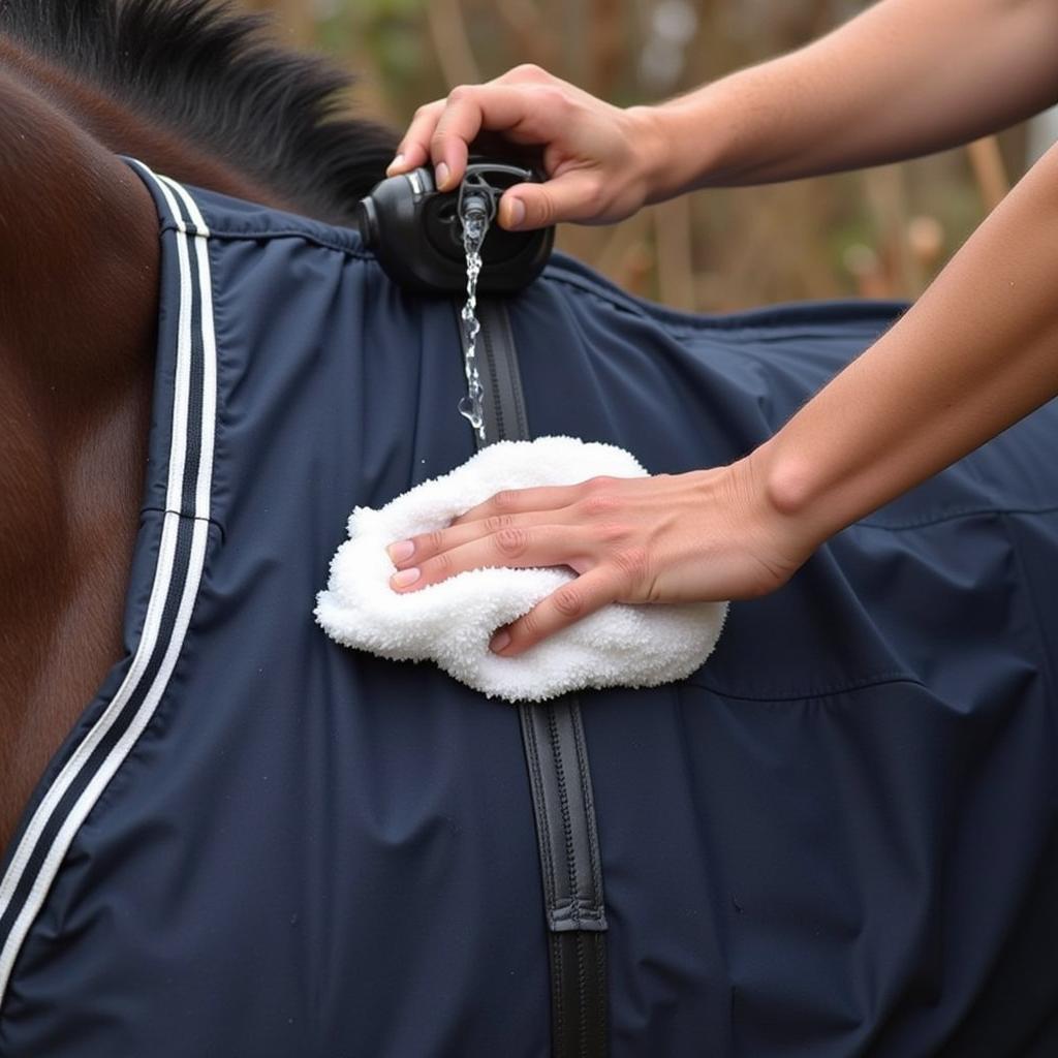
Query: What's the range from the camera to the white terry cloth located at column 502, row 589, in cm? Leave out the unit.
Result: 102.0
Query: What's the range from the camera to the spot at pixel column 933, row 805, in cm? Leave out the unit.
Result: 107.9
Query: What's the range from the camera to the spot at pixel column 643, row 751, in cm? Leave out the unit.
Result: 103.2
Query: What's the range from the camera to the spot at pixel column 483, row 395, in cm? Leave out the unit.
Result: 110.0
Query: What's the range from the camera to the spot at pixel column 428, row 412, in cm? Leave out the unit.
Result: 108.7
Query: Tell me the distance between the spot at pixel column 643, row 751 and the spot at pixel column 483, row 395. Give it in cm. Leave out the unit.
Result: 19.2
